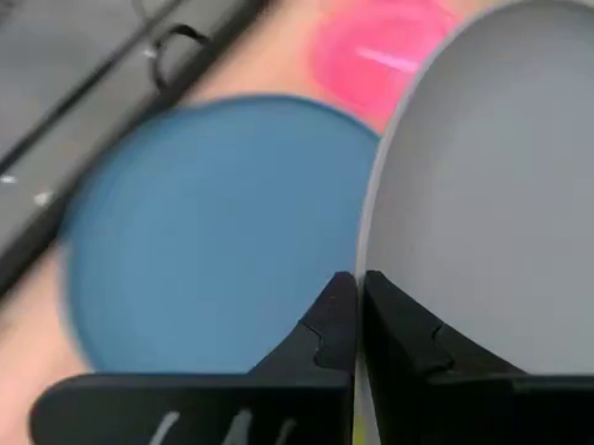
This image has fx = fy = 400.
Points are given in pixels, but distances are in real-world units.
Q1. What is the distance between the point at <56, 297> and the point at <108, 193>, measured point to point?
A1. 3.4 in

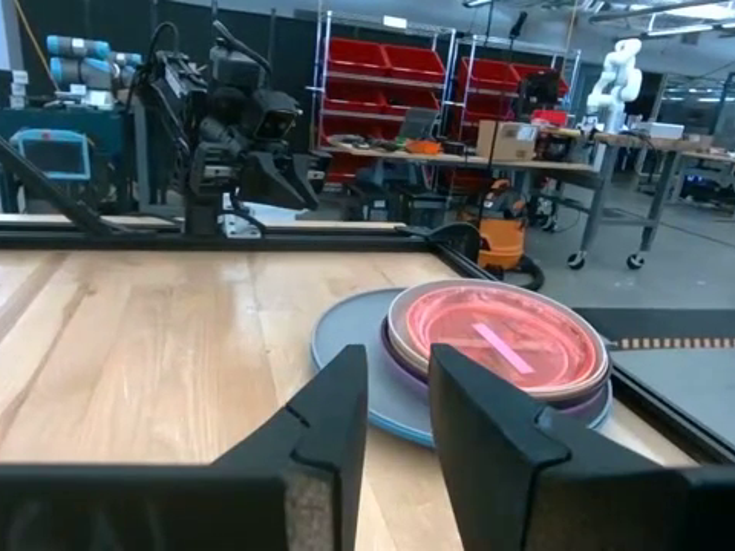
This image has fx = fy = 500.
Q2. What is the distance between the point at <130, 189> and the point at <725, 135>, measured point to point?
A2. 226.4 in

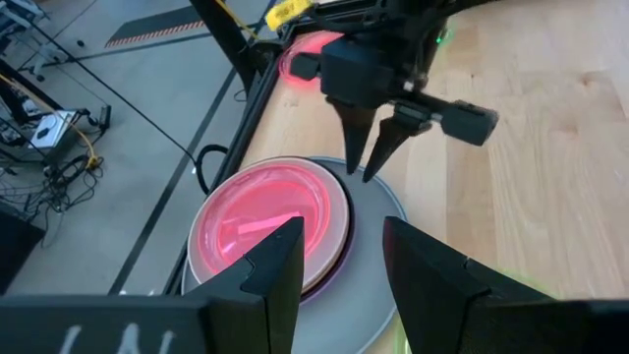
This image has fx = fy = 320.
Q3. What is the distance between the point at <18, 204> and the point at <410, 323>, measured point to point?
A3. 117.6 in

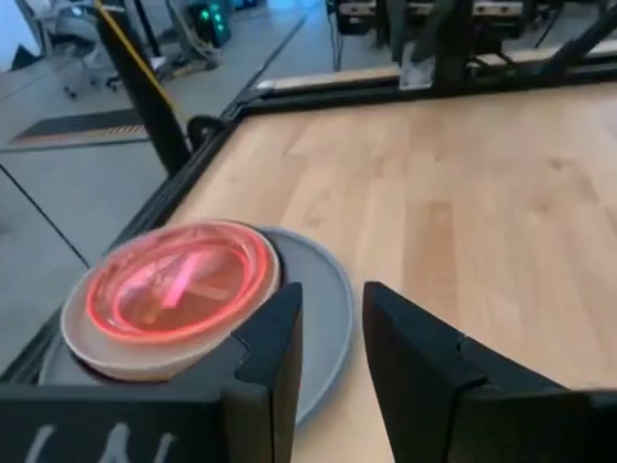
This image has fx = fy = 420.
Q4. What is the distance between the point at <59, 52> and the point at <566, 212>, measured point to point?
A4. 205.3 in

